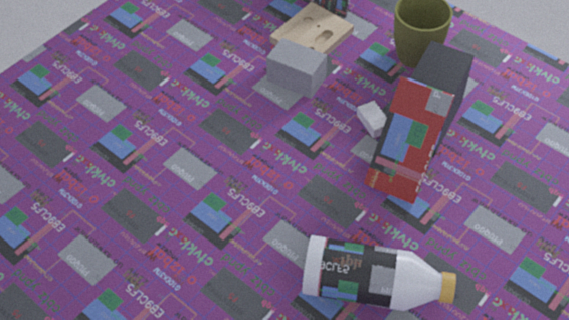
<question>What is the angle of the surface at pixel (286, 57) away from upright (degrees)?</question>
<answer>approximately 90 deg</answer>
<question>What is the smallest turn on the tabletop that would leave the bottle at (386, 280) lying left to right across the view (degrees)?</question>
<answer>approximately 11 deg</answer>
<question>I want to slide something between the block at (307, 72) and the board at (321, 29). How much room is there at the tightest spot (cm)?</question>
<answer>approximately 0.7 cm</answer>
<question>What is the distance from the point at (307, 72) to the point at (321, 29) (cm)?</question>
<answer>approximately 11.2 cm</answer>
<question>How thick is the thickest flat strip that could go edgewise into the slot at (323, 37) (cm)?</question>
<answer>approximately 1.5 cm</answer>
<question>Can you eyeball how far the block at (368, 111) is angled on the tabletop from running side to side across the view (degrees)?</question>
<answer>approximately 65 deg</answer>
